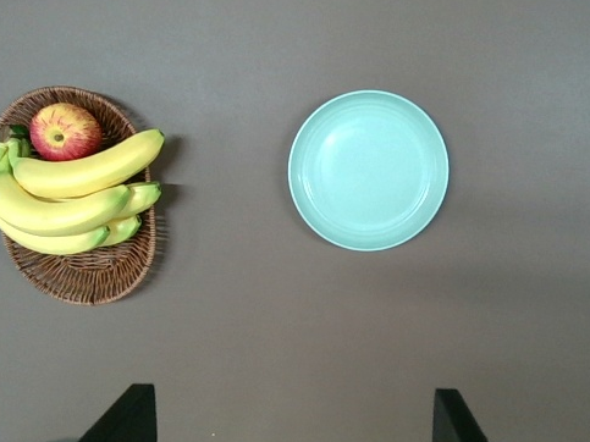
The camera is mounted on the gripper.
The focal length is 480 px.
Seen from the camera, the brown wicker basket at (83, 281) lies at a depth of 658 mm.
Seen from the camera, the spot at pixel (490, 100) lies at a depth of 587 mm.
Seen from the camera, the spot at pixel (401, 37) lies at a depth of 585 mm.
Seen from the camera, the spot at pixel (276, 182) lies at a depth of 628 mm.
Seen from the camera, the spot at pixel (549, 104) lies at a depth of 581 mm.
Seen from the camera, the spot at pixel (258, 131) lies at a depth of 620 mm.
